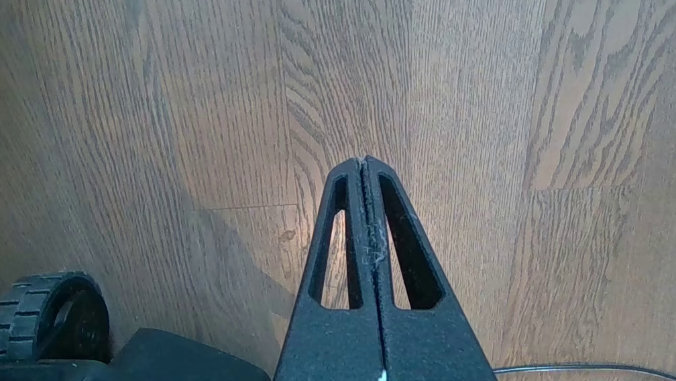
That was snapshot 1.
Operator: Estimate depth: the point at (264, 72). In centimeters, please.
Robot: 42.7 centimetres
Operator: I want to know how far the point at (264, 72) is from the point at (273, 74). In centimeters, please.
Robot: 1.0 centimetres
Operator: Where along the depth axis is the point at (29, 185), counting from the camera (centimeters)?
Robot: 47.3 centimetres
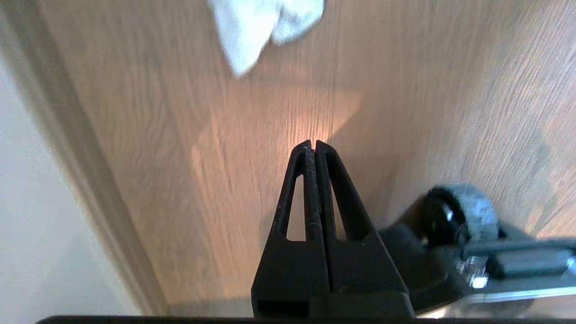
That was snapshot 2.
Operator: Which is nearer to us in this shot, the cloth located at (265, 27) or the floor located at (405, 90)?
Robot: The cloth
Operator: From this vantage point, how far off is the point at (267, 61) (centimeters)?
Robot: 41.4 centimetres
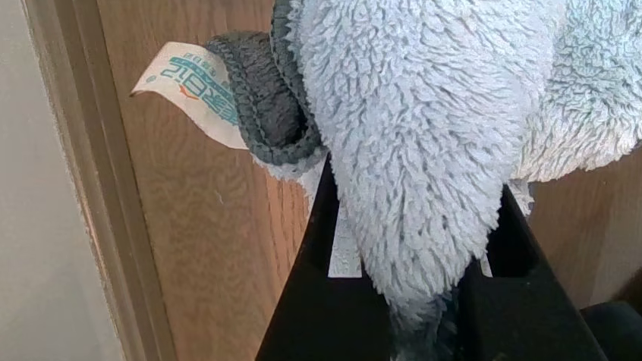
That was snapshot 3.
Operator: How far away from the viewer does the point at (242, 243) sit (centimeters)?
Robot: 55.9 centimetres
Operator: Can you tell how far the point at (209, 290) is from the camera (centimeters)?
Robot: 59.5 centimetres
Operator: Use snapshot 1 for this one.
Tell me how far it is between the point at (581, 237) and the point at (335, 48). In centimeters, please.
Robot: 35.2 centimetres
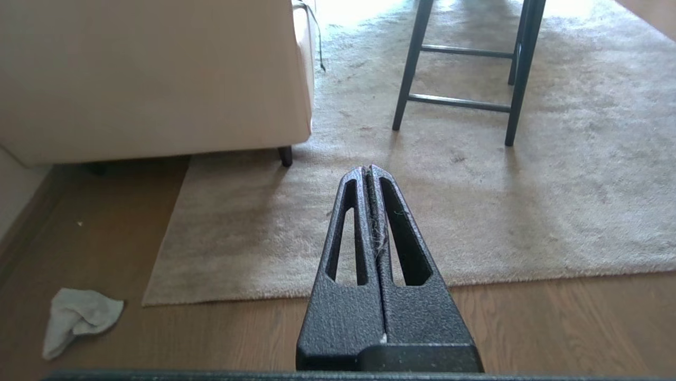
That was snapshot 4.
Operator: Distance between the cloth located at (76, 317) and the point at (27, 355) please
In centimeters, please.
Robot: 14.0 centimetres
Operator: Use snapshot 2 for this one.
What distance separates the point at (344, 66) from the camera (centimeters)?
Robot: 42.7 centimetres
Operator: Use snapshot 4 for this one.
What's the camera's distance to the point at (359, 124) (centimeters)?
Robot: 121.8 centimetres
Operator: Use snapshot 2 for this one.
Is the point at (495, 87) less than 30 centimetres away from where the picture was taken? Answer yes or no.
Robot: No
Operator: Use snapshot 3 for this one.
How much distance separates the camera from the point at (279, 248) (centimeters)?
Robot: 55.9 centimetres
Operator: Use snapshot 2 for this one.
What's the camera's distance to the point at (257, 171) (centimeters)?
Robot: 51.5 centimetres
